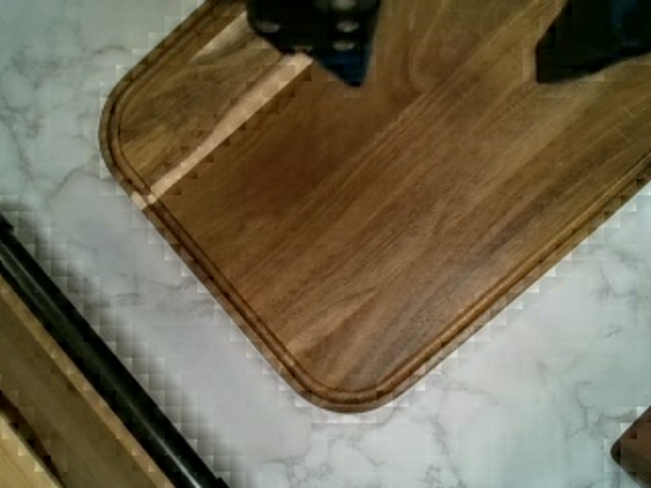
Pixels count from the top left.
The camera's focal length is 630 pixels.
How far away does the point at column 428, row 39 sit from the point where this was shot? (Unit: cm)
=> 45.5 cm.
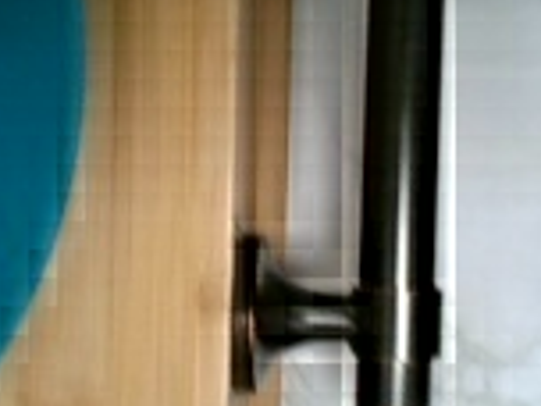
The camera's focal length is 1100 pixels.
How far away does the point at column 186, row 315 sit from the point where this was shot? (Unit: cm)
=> 26.2 cm.
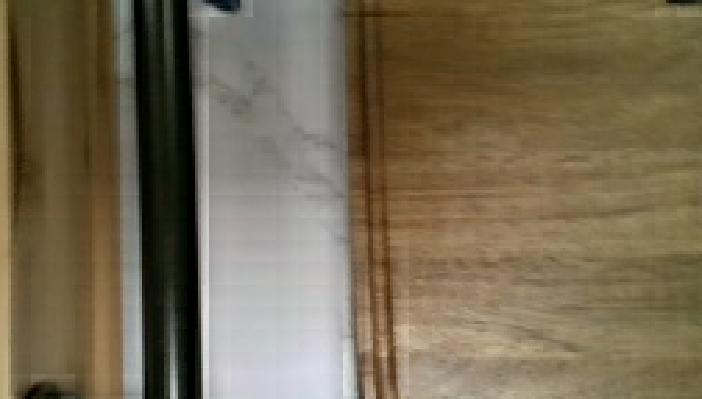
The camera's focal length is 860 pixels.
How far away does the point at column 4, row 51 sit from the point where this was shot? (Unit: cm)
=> 27.1 cm.
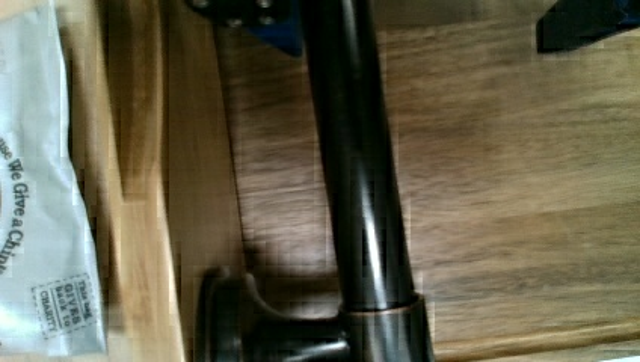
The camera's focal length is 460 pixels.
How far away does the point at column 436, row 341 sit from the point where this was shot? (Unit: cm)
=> 20.1 cm.
